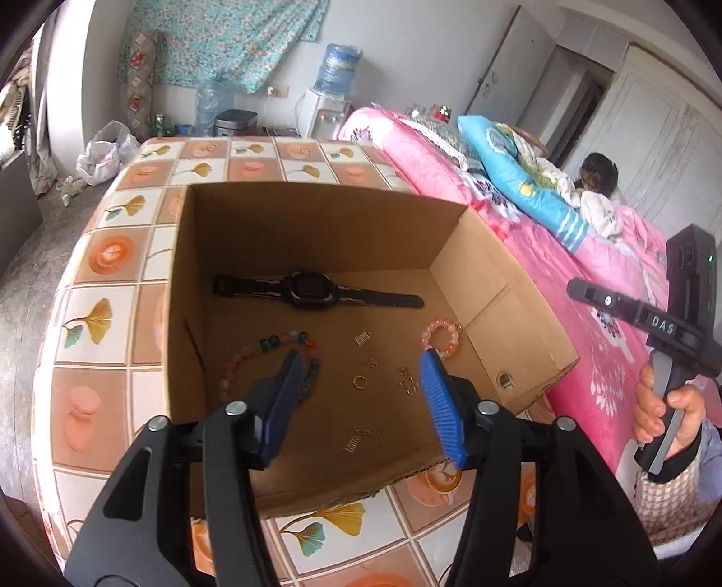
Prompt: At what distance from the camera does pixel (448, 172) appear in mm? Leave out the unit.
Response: 595

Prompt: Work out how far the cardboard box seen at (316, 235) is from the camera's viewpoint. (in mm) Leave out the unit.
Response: 276

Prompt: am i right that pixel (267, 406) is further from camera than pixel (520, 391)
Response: no

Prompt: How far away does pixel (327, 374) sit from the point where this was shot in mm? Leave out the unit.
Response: 243

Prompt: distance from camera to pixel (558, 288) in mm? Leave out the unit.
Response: 428

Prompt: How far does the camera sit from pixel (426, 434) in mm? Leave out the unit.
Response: 229

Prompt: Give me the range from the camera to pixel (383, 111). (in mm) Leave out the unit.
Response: 782

